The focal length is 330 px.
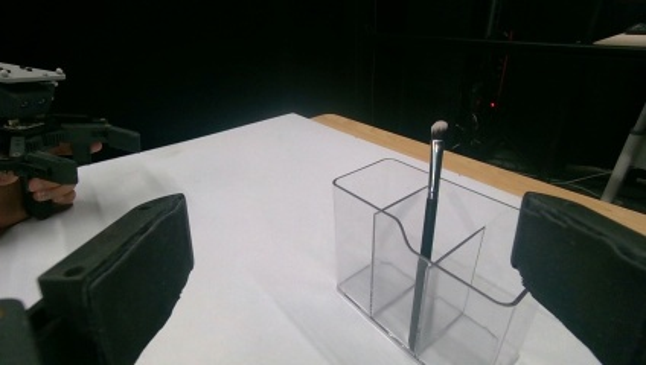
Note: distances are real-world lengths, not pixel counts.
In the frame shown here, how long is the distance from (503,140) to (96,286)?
2.316 metres

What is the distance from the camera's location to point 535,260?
8.2 cm

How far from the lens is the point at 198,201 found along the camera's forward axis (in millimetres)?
415

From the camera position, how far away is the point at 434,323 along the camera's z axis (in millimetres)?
191

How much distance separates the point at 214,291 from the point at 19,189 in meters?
0.280

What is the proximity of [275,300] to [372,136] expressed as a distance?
0.433 m

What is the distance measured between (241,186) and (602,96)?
1.940m

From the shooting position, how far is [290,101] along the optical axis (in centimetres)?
141.4

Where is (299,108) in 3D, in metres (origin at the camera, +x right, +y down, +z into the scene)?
(-0.102, -0.324, 1.459)

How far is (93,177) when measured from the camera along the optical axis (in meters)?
0.484

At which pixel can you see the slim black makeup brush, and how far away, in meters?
(425,244), 0.223 meters

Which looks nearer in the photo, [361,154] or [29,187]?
[29,187]

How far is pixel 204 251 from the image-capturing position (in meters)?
0.329

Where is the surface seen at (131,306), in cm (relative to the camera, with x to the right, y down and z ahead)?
(-3.7, 2.4, 6.3)

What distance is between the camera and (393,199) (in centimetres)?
26.2

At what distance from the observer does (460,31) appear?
54.84 inches

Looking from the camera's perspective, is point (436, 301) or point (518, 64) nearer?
point (436, 301)
